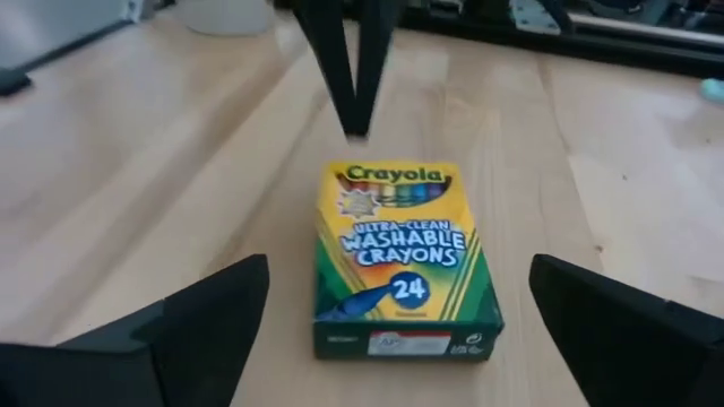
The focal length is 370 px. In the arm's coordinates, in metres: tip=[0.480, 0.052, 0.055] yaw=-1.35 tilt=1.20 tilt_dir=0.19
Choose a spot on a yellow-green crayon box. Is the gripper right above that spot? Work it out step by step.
Yellow-green crayon box: pixel (405, 304)
Where the gripper would land: (386, 325)
Error right in the image ≈ 0.007 m
Error up in the image ≈ 0.007 m
Image right, in the arm's axes = (cos(yaw), sin(yaw)) = (cos(-1.35), sin(-1.35)) = (0.219, -0.976)
Image up, in the arm's axes = (-sin(yaw), cos(yaw)) = (0.976, 0.219)
Move = error right × image right + error up × image up = 0.007 × (0.219, -0.976) + 0.007 × (0.976, 0.219) = (0.008, -0.005) m
Target = tip + move = (0.480, 0.052) + (0.008, -0.005) = (0.488, 0.047) m
Length of the move = √(0.008² + (-0.005)²) = 0.009 m
Lined up (within 0.02 m)? 0.009 < 0.02, so yes
